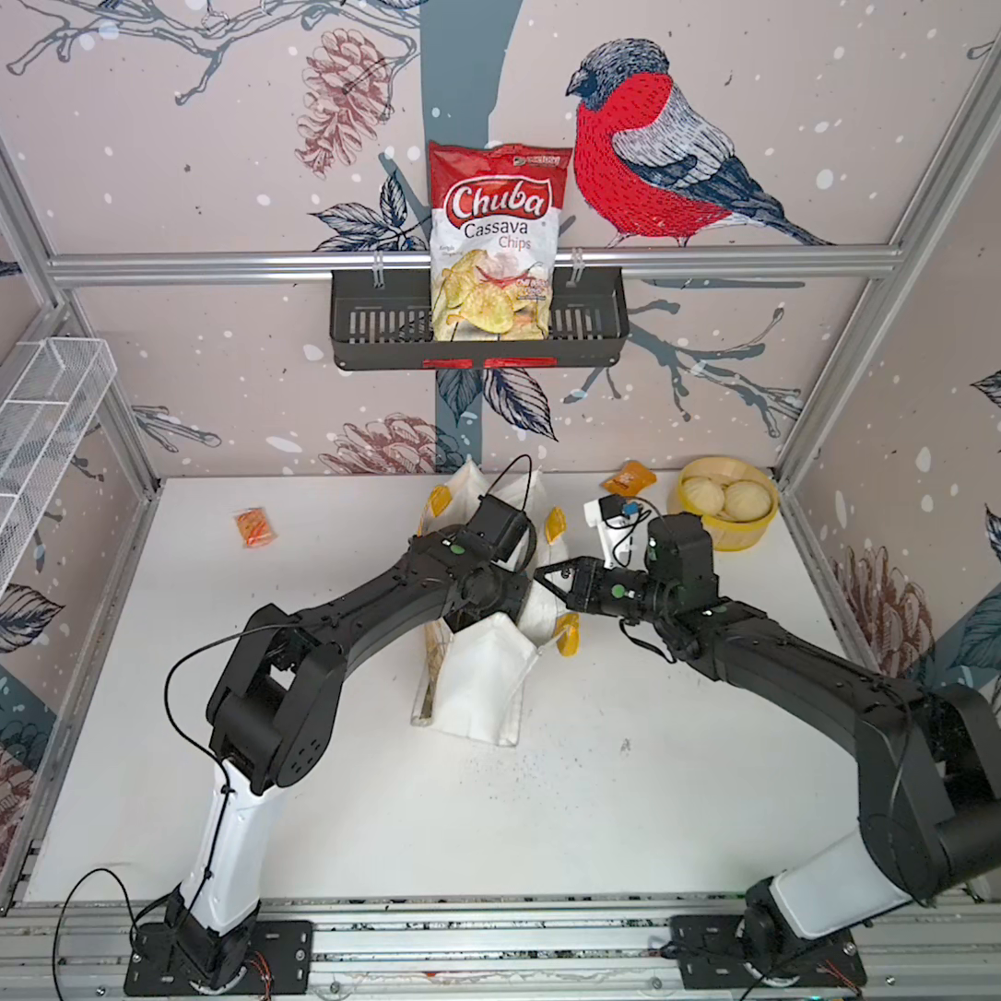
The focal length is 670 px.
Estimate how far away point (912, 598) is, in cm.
96.4
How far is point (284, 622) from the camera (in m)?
0.554
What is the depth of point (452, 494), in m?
0.911
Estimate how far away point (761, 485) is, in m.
1.136
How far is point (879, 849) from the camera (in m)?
0.481
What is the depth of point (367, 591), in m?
0.621
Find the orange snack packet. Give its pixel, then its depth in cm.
(254, 528), 113.7 cm
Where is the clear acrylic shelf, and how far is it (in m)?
(45, 394), 0.910 m
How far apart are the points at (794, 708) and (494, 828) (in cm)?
42.7
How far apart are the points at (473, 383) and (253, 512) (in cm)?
44.1
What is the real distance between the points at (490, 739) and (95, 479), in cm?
77.2
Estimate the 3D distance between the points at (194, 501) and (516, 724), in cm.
71.6
